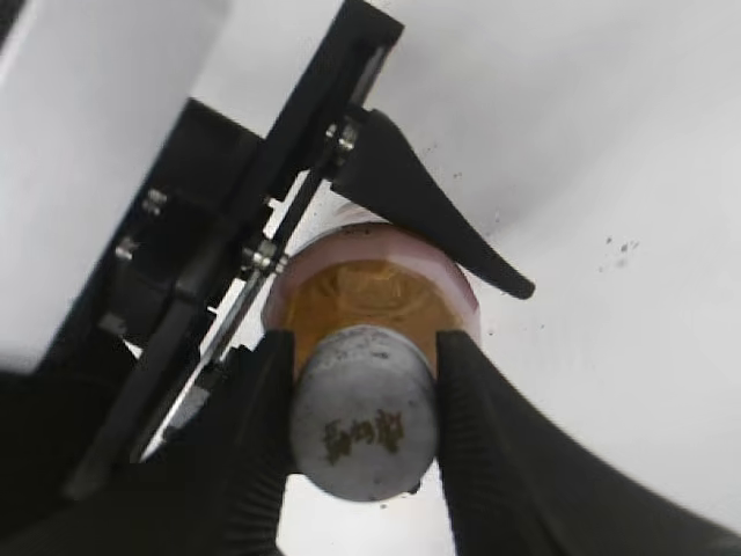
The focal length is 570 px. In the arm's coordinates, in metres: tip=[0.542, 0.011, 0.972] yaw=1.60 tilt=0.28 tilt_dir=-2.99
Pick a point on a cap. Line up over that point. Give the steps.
Cap: at (361, 430)
Where the gripper would land: (367, 376)
Error right in the picture ~ -0.001 m
Error up in the picture ~ -0.002 m
Picture right, in the arm's axes = (cos(yaw), sin(yaw)) = (cos(1.60), sin(1.60)) = (-0.029, 1.000)
Picture up, in the arm's axes = (-sin(yaw), cos(yaw)) = (-1.000, -0.029)
Move = error right * picture right + error up * picture up = -0.001 * (-0.029, 1.000) + (-0.002) * (-1.000, -0.029) = (0.002, -0.001) m
Goal = tip + move = (0.542, 0.011) + (0.002, -0.001) = (0.544, 0.010) m
Length of the move = sqrt(0.002**2 + (-0.001)**2) = 0.002 m
Lined up before the move (within 0.02 m)? 0.002 < 0.02, so yes
